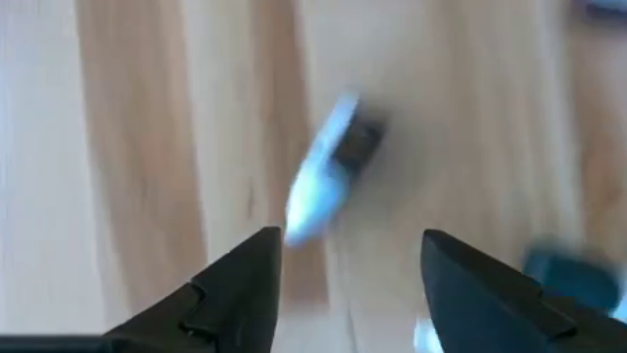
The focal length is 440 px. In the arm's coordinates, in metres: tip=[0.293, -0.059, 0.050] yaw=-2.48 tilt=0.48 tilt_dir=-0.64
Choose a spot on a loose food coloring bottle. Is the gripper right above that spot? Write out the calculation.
Loose food coloring bottle: at (333, 168)
Where the gripper would land: (366, 243)
Offset right in the picture ≈ -0.010 m
Offset up in the picture ≈ 0.025 m
Picture right, in the arm's axes = (cos(yaw), sin(yaw)) = (cos(-2.48), sin(-2.48)) = (-0.789, -0.614)
Picture up, in the arm's axes = (-sin(yaw), cos(yaw)) = (0.614, -0.789)
Move = offset right × picture right + offset up × picture up = -0.010 × (-0.789, -0.614) + 0.025 × (0.614, -0.789) = (0.023, -0.014) m
Target = tip + move = (0.293, -0.059) + (0.023, -0.014) = (0.316, -0.073) m
Length of the move = √(0.023² + (-0.014)²) = 0.027 m
Lined up (within 0.02 m)? 0.027 ≥ 0.02, so no
